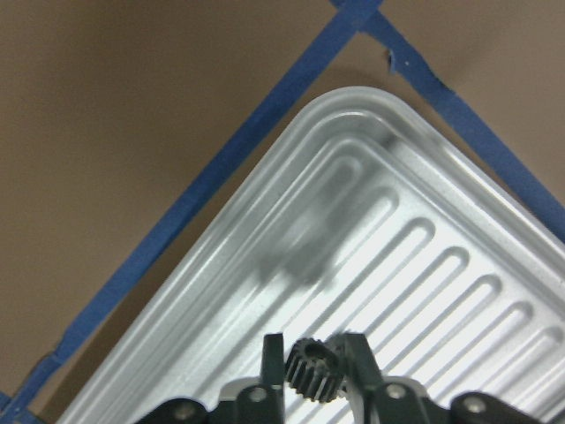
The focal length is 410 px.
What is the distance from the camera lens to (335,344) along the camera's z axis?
0.18 metres

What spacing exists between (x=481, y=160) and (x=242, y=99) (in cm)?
9.7

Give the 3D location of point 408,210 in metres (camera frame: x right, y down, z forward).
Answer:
(0.050, -0.001, 0.167)

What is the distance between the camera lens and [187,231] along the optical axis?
6.83 inches

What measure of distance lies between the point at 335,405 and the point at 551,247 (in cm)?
11.8

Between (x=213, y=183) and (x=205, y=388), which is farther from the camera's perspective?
(x=205, y=388)

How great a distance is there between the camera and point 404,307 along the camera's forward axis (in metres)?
0.18

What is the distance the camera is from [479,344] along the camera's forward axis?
18.3 centimetres

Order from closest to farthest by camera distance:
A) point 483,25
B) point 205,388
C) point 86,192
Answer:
point 483,25, point 86,192, point 205,388

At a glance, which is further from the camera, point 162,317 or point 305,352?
point 162,317

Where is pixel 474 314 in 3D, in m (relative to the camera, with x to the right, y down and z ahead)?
(0.083, 0.045, 0.179)

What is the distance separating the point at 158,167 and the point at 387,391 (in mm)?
117

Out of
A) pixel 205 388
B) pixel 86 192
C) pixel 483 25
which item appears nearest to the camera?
pixel 483 25

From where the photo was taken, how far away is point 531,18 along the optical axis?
14.8 centimetres

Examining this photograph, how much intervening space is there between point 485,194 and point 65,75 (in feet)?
0.56

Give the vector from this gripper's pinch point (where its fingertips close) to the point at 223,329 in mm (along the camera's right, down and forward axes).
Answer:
(-39, -5, 24)

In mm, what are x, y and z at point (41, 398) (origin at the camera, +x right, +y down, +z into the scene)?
(-118, 91, 198)

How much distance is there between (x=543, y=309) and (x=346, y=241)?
9.2 centimetres

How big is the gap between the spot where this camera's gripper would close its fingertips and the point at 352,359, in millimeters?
24

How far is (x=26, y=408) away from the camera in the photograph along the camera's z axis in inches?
7.88

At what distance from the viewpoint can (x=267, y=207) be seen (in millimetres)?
167

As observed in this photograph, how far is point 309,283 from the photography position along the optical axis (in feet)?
0.58

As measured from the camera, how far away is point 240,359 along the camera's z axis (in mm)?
188

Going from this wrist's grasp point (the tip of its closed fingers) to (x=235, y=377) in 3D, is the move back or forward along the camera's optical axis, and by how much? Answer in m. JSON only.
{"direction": "forward", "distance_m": 0.030}

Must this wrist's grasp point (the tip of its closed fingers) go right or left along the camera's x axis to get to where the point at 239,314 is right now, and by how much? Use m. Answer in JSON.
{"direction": "left", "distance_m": 0.032}

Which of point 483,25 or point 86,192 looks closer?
point 483,25

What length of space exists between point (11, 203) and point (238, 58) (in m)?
0.11
